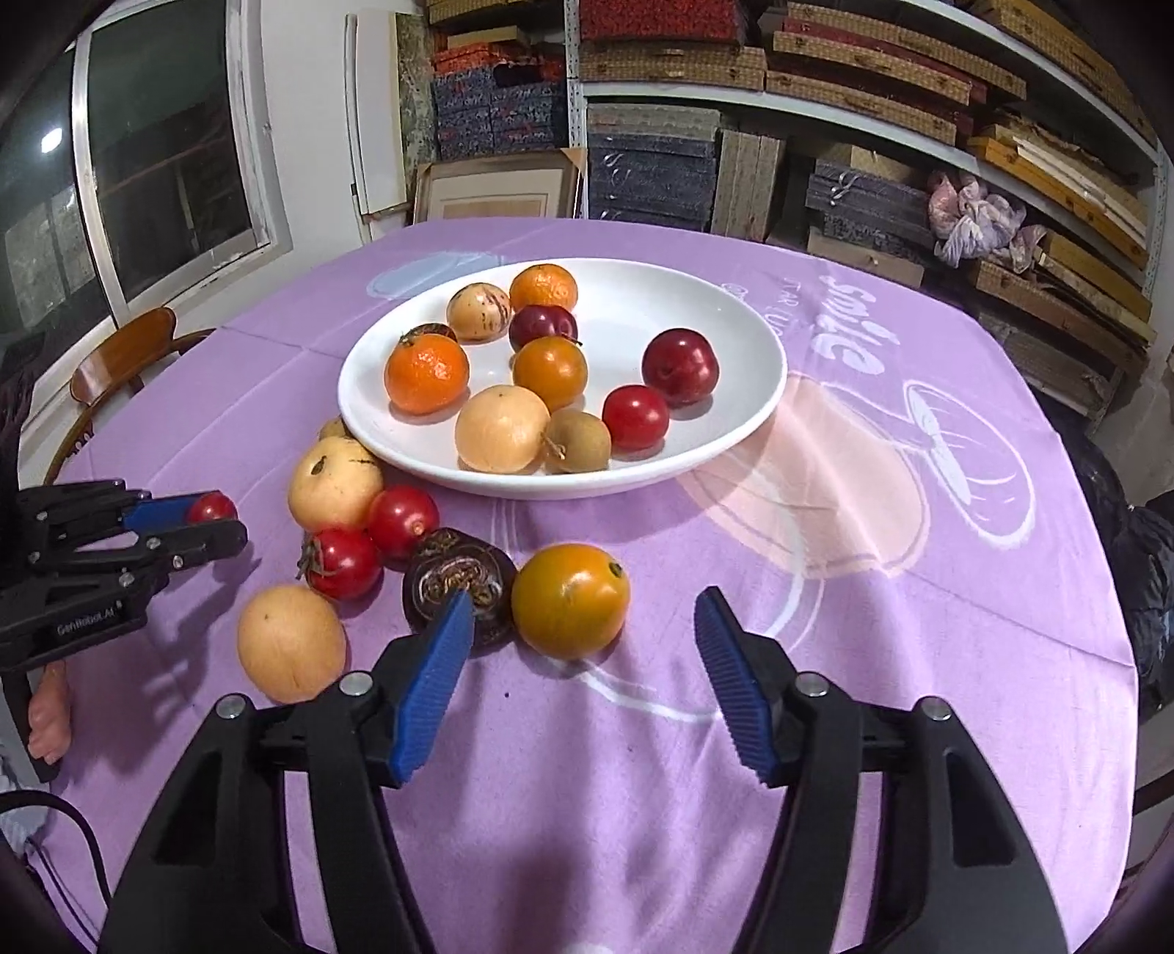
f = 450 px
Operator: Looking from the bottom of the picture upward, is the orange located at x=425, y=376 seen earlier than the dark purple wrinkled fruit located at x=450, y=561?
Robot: No
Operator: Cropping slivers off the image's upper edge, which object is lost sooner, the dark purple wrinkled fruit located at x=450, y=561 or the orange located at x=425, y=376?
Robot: The orange
